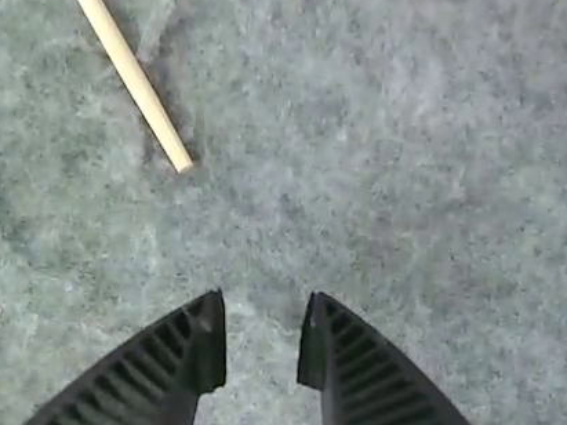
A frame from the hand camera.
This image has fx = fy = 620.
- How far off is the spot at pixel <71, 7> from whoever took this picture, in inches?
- 6.9 inches.
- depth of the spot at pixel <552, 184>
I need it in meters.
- 0.165 meters.
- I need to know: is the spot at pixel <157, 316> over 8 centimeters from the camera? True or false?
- True.
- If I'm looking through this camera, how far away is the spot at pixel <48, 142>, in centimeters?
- 17.3 centimeters.
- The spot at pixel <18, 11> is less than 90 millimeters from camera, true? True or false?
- False.
